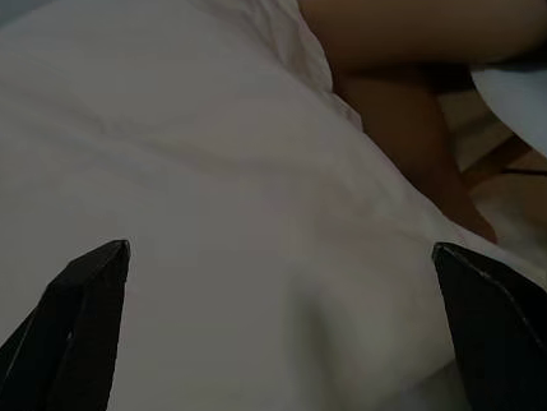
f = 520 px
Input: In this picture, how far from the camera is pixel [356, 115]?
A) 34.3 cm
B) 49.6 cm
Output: A
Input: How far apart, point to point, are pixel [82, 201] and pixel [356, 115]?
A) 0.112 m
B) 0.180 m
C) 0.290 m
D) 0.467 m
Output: B
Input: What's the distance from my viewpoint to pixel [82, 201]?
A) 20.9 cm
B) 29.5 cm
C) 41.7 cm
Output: B
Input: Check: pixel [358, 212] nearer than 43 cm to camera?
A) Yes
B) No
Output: A
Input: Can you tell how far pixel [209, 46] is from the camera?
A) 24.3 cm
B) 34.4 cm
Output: B
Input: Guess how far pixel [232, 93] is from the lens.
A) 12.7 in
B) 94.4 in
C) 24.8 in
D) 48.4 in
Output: A
